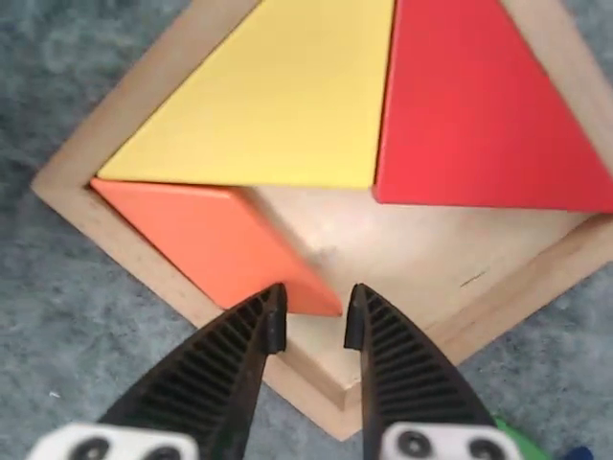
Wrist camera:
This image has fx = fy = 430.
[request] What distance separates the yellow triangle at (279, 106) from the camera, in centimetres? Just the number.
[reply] 10.9
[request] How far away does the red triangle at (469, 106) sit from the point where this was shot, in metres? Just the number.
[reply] 0.110
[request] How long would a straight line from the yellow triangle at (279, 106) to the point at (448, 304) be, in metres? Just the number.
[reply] 0.080
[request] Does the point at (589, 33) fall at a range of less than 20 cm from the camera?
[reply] yep
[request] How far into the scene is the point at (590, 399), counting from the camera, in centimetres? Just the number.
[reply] 15.6
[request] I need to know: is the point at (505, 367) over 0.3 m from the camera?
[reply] nope
